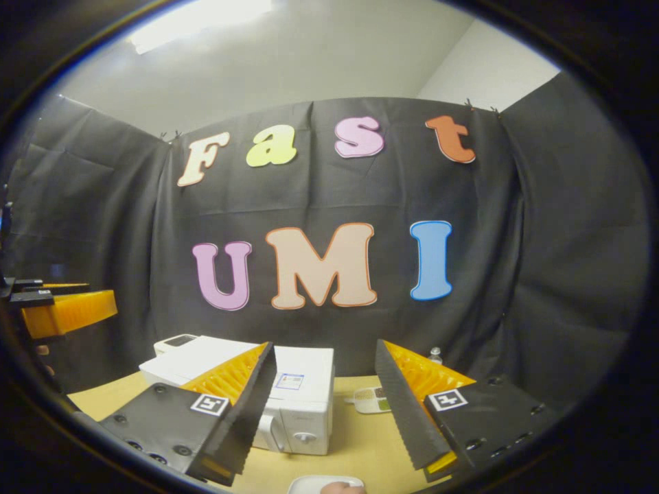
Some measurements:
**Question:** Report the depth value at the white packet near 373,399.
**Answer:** 52.1 centimetres.

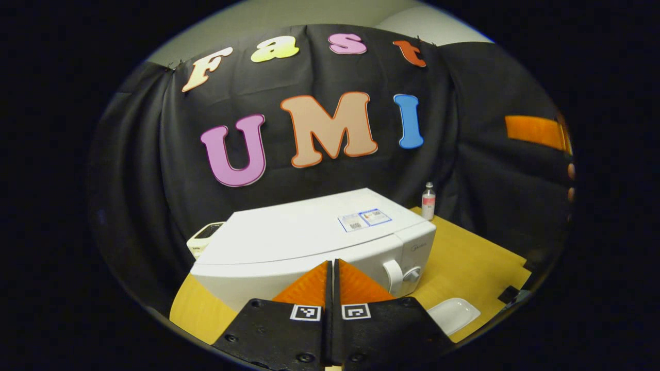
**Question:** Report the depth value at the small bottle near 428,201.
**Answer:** 58.3 centimetres.

